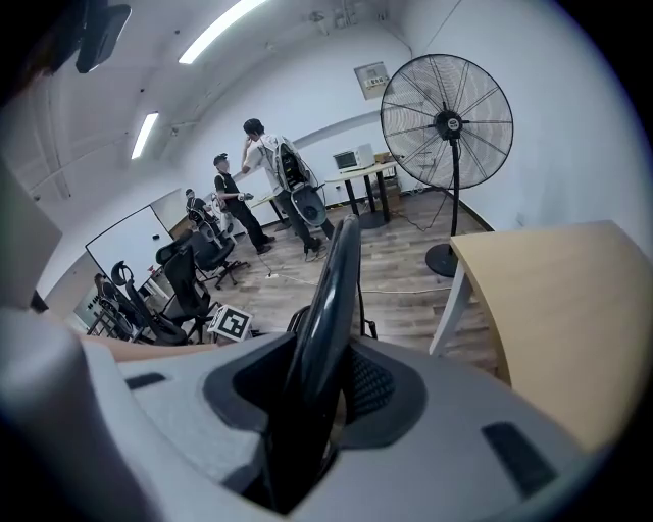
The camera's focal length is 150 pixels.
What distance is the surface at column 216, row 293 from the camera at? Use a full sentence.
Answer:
The range from the camera to the surface at column 216, row 293 is 2.18 m.
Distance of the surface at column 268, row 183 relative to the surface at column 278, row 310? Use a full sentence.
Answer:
Measured in 3D, the distance from the surface at column 278, row 310 to the surface at column 268, row 183 is 2.78 m.
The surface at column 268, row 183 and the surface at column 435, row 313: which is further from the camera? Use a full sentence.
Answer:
Ranking the surface at column 268, row 183 and the surface at column 435, row 313 by depth, the farther comes out as the surface at column 268, row 183.
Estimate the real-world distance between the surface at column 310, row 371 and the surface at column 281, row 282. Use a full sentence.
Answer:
The surface at column 310, row 371 and the surface at column 281, row 282 sit about 1.79 m from each other.
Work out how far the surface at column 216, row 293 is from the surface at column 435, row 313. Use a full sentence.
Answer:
The direct distance between the surface at column 216, row 293 and the surface at column 435, row 313 works out to 2.76 m.
